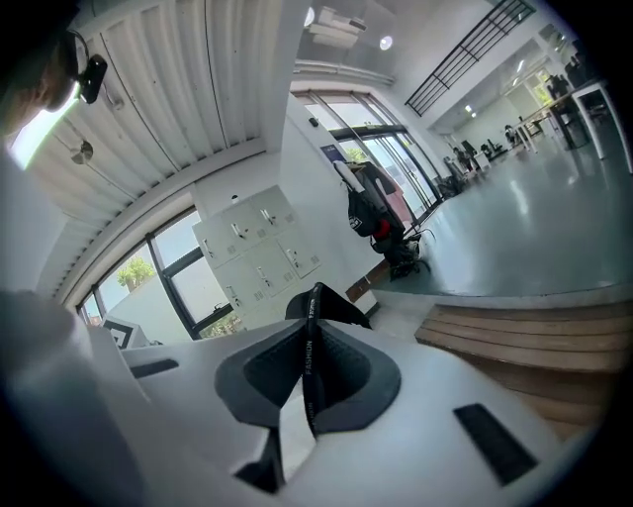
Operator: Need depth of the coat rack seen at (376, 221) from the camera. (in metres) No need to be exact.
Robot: 1.37 metres from the camera.
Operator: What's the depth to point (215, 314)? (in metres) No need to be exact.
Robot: Its depth is about 1.66 metres.
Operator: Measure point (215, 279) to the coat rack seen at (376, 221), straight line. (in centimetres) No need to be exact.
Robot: approx 206 centimetres
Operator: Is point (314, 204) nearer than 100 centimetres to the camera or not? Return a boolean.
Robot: false
